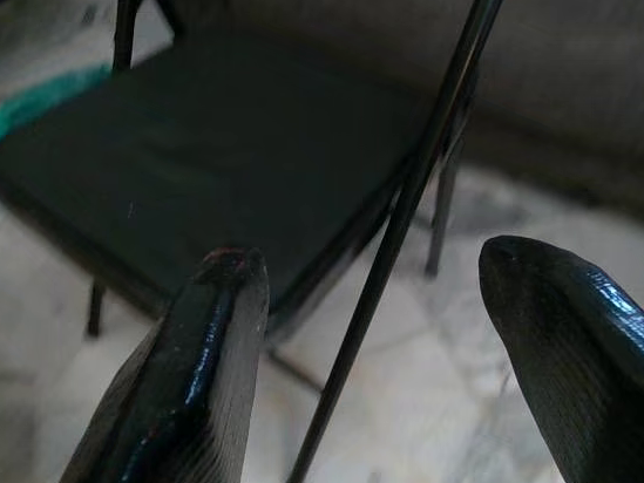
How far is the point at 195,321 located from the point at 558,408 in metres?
0.057

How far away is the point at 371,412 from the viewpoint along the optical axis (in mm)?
749

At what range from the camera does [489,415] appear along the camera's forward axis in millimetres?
753

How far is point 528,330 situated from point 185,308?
5.8 cm

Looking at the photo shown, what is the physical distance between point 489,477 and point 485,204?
515 millimetres

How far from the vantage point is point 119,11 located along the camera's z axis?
659 mm

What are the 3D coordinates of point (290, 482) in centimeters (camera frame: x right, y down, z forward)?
(-4.4, 33.5, 67.5)

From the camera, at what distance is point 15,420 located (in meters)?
0.790

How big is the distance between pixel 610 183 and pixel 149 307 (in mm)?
914

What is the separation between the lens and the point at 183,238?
43.2 cm

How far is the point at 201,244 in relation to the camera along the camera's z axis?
429mm

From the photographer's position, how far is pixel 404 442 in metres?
0.725

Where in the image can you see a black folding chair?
[219,148]

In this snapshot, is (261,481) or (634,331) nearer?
(634,331)

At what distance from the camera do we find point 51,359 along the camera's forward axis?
828 mm

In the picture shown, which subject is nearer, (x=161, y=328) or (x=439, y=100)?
(x=161, y=328)

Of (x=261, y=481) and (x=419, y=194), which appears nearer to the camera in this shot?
(x=419, y=194)

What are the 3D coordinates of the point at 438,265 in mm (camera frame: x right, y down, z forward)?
(212, 43, 870)
